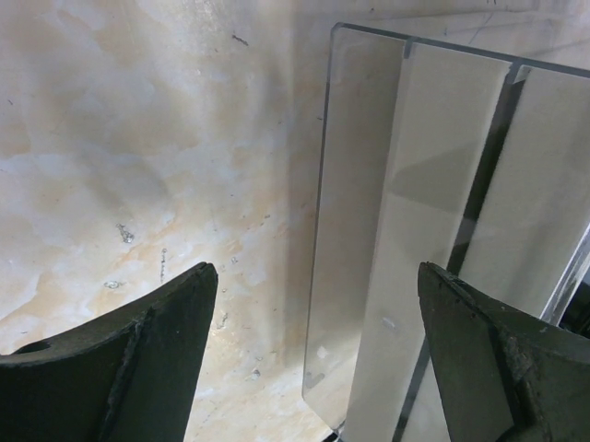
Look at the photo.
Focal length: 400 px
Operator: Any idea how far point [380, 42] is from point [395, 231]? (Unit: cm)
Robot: 8.3 centimeters.
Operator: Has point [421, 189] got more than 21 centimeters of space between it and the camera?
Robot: No.
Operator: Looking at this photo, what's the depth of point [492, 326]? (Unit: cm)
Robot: 8.5 centimeters.
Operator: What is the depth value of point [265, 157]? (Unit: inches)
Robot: 7.4 inches.
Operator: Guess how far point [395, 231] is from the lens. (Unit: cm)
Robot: 16.4 centimeters.
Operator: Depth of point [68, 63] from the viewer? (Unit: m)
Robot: 0.130 meters.
